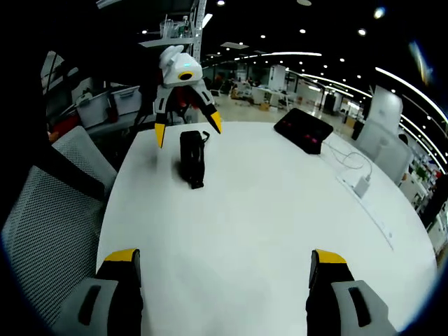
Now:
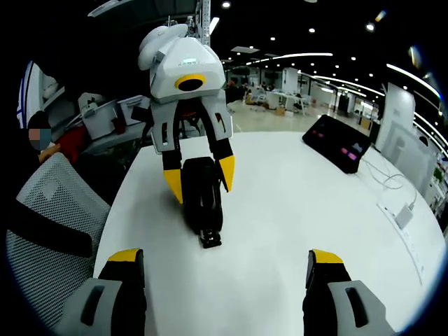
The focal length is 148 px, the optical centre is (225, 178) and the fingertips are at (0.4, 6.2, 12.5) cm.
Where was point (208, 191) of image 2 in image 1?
[196, 149]
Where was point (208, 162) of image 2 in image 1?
[197, 133]
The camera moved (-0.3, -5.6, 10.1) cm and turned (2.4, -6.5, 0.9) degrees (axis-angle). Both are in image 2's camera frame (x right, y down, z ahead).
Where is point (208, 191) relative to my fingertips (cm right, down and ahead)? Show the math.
In image 1: (196, 149)
Lens distortion: small
Corrected for the turn = (196, 149) rotated by (-2.4, 6.5, -0.9) degrees = (213, 156)
Parallax in y = 156 - 191 = -35 px
Pixels from centre = 156 - 178 = -22 px
Depth = (focal length * move down - pixels from centre * move ahead) / parallax = (148 * (-5.6) - (-22) * 10.1) / (-35) = (-828.8 - (-222.2)) / (-35) = -606.6 / (-35) = 17.3 cm
Right of the camera = (x - centre x) * depth / focal length = (208 - 225) * 17.3 / 148 = -2.0 cm
Down from the camera = (y - centre y) * depth / focal length = (191 - 178) * 17.3 / 148 = 1.5 cm
From the fingertips = (right, down, depth) - fingertips = (-2.0, 1.5, 17.3) - (0.4, 6.2, 12.5) = (-2.4, -4.7, 4.8) cm
Would closing now pinch that exact spot? no
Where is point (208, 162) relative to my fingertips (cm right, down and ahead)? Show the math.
In image 1: (197, 133)
Lens distortion: too large to triangulate
Estimated depth: about 17.5 cm
Right of the camera = (x - centre x) * depth / focal length = (208 - 225) * 17.5 / 148 = -2.0 cm
Down from the camera = (y - centre y) * depth / focal length = (162 - 178) * 17.5 / 148 = -1.9 cm
From the fingertips = (right, down, depth) - fingertips = (-2.0, -1.9, 17.5) - (0.4, 6.2, 12.5) = (-2.4, -8.1, 5.0) cm
Would closing now pinch that exact spot? no
